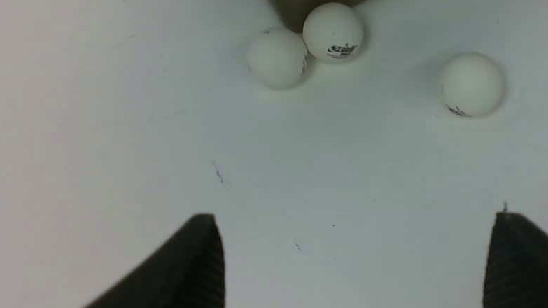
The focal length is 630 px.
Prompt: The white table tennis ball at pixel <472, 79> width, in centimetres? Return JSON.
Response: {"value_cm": 3.8}

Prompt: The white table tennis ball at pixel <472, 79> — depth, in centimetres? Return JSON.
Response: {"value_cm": 37.1}

